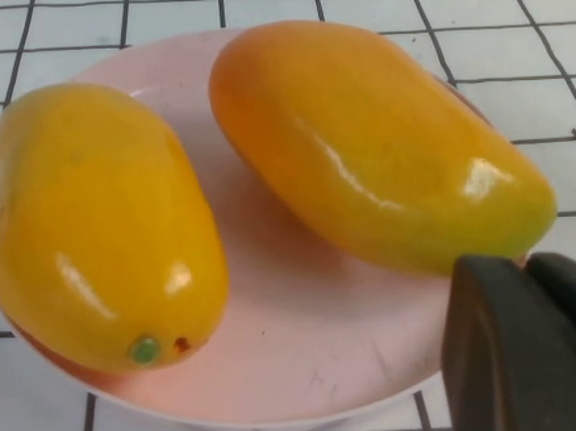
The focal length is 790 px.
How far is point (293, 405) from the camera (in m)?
0.232
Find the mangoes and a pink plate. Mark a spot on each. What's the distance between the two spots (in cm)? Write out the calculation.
Mangoes: at (370, 142), depth ≈ 22.3 cm
Pink plate: at (304, 347), depth ≈ 24.5 cm
Offset across the image ≈ 6.5 cm
Depth offset = 24.5 - 22.3 = 2.2 cm
Straight-line distance = √(offset across the image² + depth offset²) = √(6.5² + 2.2²) = 6.9 cm
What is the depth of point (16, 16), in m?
0.398
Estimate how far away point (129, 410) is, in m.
0.236
